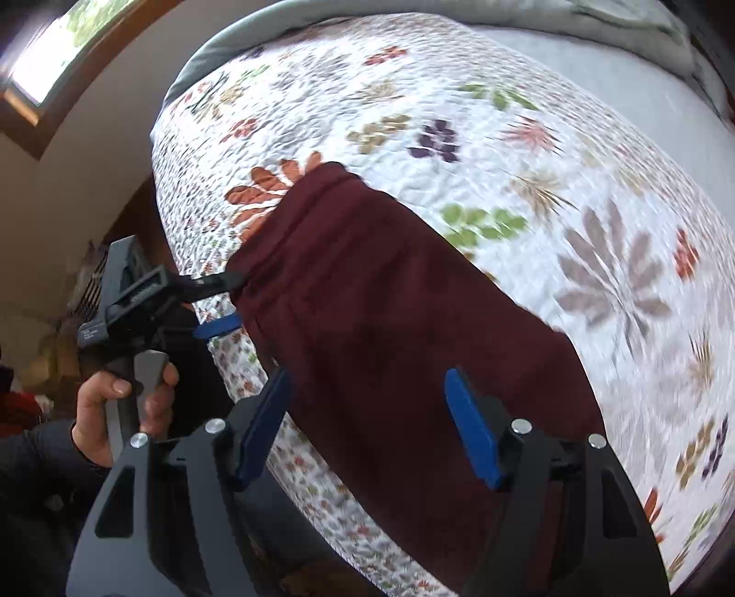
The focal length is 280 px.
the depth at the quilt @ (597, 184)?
Around 241 mm.
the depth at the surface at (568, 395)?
Around 187 mm.
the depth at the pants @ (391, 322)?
Around 228 mm.
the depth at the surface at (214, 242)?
Around 334 mm.
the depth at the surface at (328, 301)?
Around 243 mm.
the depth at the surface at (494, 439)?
Around 74 mm.
